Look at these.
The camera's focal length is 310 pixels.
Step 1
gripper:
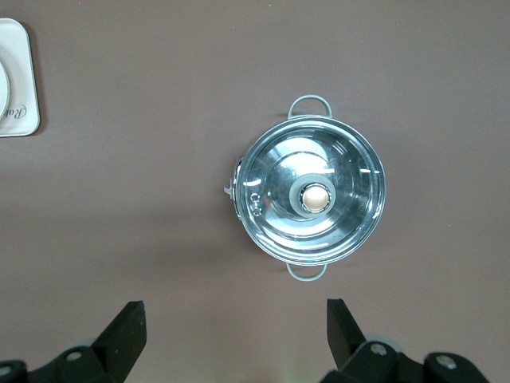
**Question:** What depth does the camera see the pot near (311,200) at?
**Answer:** 17.9 in or so.

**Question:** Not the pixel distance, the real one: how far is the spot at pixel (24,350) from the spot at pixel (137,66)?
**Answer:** Roughly 26.3 in.

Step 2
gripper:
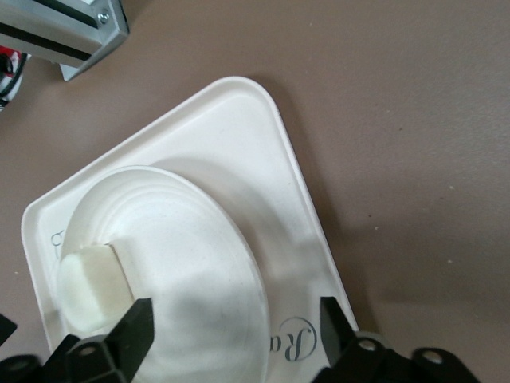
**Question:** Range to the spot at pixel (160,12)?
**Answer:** Maybe 9.1 in.

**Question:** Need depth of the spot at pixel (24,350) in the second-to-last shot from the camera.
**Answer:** 26.8 in, roughly.

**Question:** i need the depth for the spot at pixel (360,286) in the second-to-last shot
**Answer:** Looks like 25.8 in.

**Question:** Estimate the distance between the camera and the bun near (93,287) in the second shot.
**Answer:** It's about 8.8 in away.

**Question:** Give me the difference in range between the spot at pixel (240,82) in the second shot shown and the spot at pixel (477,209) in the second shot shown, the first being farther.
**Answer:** The spot at pixel (240,82) in the second shot shown is farther by 1.7 in.

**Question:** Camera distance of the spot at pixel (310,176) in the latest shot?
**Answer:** I'd estimate 7.4 in.

